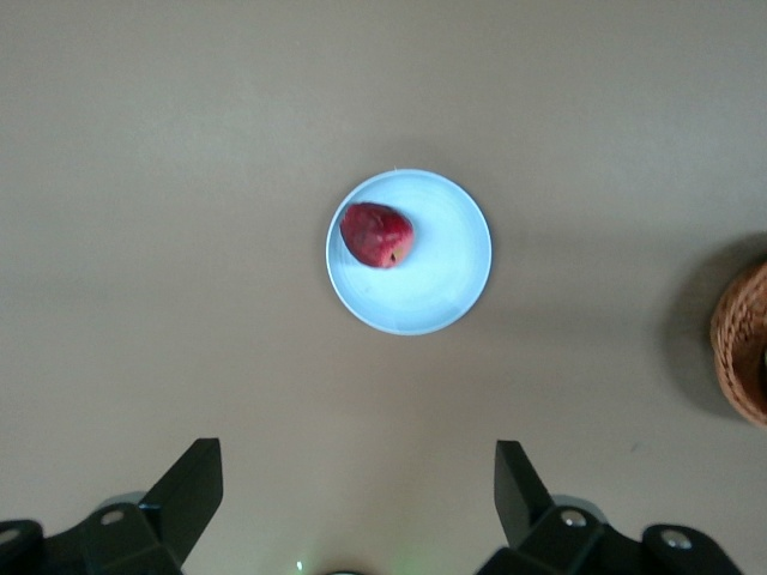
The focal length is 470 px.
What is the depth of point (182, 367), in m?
0.632
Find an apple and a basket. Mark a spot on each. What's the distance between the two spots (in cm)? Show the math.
Apple: pixel (376, 232), depth ≈ 50.3 cm
Basket: pixel (738, 322), depth ≈ 51.9 cm
Offset across the image ≈ 42.0 cm
Depth offset = 51.9 − 50.3 = 1.6 cm
Distance = √(offset across the image² + depth offset²) = √(42.0² + 1.6²) = 42.0 cm
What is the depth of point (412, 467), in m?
0.653
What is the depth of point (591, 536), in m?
0.099
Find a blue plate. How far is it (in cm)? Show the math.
Position in the image: (414, 298)
Edge pixels: (408, 169), (408, 334)
Span in the image = 334 − 169 = 165 px
True span ≈ 20.0 cm
Distance = focal length × true span / span in the image = 470 × 20.0 / 165 = 57.0 cm
